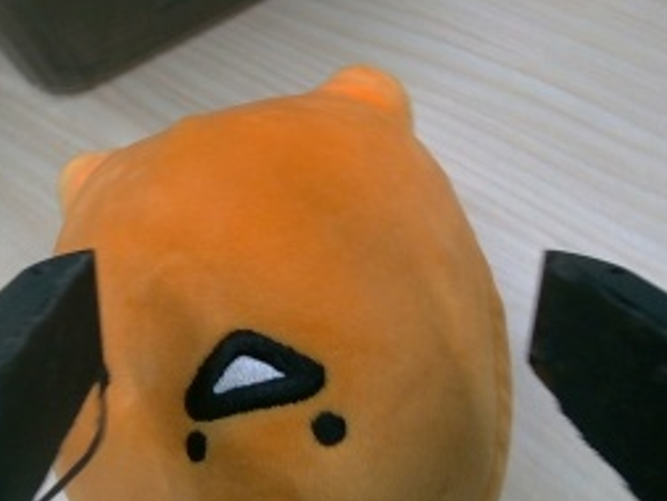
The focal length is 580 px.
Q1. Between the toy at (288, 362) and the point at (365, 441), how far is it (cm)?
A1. 2.8 centimetres.

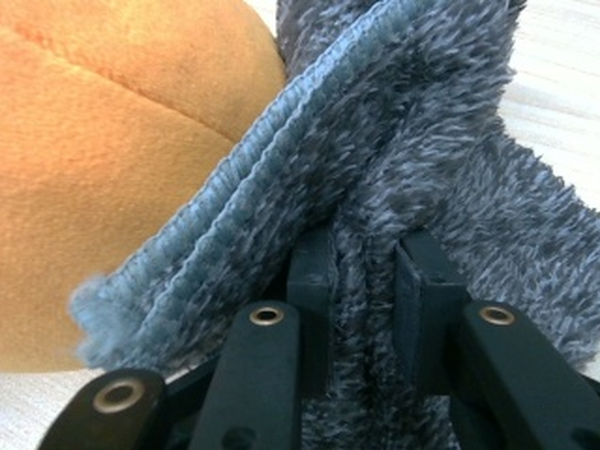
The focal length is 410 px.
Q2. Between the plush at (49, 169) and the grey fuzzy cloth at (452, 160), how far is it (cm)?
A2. 8.7 centimetres.

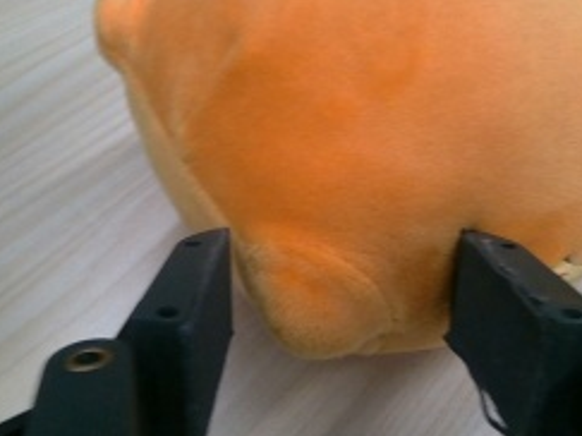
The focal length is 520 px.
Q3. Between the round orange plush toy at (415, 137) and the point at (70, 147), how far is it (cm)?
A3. 14.7 centimetres.

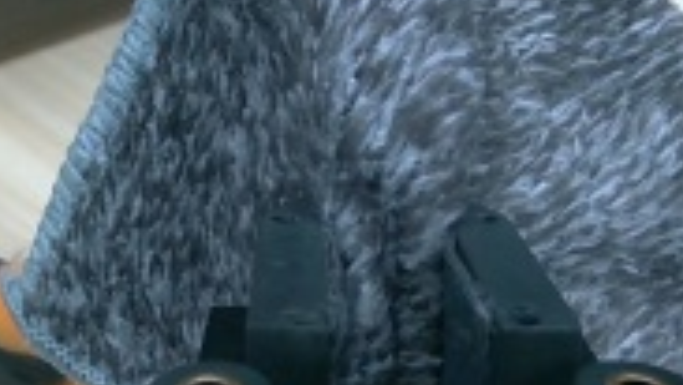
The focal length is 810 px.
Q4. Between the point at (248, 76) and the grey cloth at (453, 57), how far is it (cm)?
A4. 2.6 centimetres.

